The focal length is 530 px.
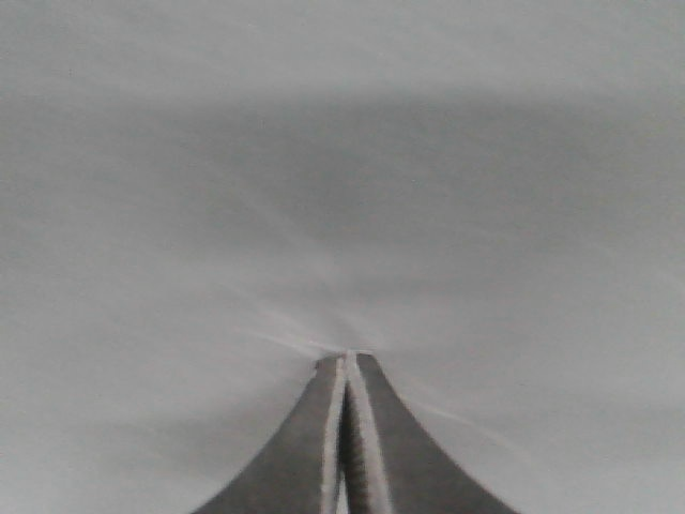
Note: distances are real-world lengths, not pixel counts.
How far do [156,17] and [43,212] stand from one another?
4.5 cm

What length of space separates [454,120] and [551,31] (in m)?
0.026

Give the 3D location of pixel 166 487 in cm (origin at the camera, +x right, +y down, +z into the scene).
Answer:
(-3.9, 5.5, 11.9)

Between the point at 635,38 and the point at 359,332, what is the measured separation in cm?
8.5

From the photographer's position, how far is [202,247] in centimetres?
11.4

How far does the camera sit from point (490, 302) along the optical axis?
119mm

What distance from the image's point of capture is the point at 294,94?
0.352ft

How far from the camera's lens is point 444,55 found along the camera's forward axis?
10.8 cm

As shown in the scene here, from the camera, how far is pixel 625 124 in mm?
112

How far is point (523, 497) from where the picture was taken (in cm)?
13.0

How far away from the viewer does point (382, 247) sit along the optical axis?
4.56 inches

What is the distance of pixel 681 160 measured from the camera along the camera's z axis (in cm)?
11.4

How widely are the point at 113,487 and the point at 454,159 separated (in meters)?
0.104

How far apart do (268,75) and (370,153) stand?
1.03 inches

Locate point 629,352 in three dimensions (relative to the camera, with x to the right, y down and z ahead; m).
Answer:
(0.067, 0.025, 0.122)

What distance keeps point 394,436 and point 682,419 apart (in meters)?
0.084

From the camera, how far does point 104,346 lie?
0.370ft

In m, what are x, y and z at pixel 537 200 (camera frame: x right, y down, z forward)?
(0.043, -0.010, 0.116)
